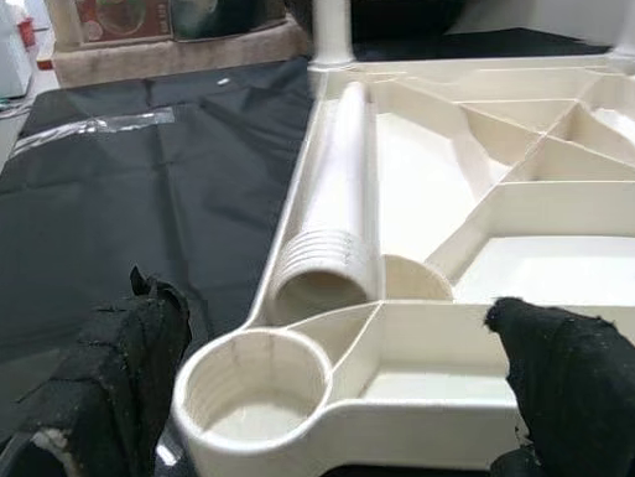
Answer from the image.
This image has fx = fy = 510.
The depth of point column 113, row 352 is 72 mm.
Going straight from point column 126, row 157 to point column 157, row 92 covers 237 mm.
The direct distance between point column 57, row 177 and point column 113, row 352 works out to 410 mm.
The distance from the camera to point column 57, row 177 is 427 mm.
